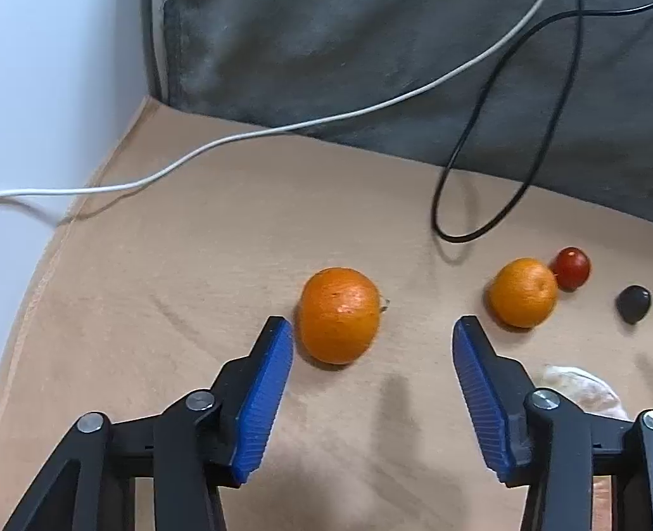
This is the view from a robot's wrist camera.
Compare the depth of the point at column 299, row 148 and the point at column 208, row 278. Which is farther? The point at column 299, row 148
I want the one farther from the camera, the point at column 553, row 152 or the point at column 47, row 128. The point at column 553, row 152
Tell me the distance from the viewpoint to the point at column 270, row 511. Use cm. About 13 centimeters
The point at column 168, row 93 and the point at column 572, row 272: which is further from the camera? The point at column 168, row 93
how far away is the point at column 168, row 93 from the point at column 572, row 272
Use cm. About 29 centimeters
